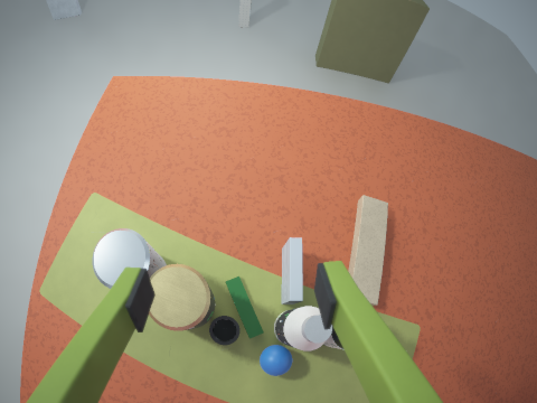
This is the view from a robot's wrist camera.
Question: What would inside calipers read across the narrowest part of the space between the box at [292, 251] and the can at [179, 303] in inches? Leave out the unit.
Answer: 3.7

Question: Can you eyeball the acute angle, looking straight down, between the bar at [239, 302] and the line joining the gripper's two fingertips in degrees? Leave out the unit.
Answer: 69

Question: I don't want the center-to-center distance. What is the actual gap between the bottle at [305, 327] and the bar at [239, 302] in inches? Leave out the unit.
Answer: 0.6

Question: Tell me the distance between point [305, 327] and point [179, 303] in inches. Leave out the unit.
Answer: 5.2

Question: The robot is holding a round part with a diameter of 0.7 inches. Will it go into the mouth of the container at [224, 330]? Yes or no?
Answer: yes

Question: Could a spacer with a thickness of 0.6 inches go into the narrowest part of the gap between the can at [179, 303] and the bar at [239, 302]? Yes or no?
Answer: yes

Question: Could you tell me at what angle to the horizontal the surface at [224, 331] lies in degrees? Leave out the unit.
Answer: 1

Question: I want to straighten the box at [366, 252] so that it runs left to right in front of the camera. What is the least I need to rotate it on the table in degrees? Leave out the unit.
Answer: 76

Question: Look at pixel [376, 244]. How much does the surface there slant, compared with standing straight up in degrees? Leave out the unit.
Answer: 90

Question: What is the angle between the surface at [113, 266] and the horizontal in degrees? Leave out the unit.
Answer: 0

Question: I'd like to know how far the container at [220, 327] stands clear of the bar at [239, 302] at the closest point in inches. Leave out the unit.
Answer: 0.3

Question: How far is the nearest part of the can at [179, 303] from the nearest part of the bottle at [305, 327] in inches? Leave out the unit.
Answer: 3.4

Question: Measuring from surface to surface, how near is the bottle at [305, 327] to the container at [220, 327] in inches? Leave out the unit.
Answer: 1.9

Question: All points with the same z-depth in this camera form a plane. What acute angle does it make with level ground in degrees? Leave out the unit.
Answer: 26

